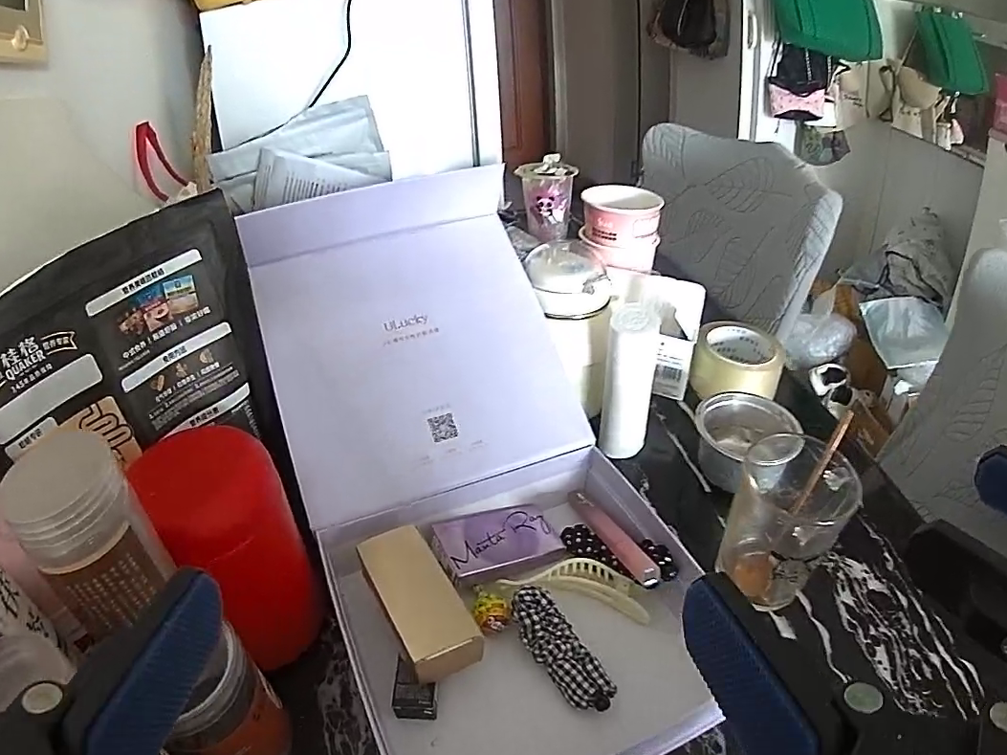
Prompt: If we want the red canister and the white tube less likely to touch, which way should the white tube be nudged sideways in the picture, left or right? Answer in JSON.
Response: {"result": "right"}

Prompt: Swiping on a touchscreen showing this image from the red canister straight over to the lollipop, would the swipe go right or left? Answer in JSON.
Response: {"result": "right"}

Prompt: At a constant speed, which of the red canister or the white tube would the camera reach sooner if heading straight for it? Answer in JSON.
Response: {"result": "the red canister"}

